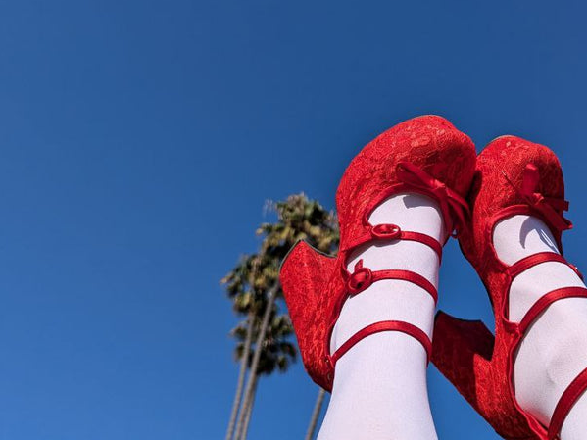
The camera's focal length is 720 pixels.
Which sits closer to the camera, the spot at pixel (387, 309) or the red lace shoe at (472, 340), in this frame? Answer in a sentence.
The spot at pixel (387, 309) is closer to the camera.
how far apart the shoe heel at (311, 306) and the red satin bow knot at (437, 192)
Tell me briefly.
approx 4.3 inches
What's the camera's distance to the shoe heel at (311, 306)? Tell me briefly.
Roughly 17.6 inches from the viewpoint.
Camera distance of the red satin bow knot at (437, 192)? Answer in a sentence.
That's 18.5 inches.
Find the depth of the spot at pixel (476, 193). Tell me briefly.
About 19.6 inches.
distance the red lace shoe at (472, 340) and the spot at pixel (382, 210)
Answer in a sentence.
They're about 4.3 inches apart.
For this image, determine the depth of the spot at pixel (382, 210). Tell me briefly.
Approximately 18.0 inches.
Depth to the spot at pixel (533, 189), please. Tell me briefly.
Maybe 18.9 inches.
